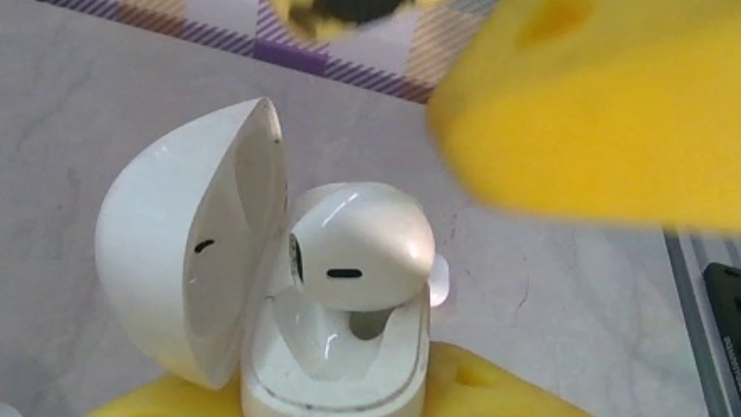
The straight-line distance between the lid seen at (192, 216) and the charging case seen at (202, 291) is 8 mm.
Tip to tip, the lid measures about 31 mm.
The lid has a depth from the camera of 65 mm.
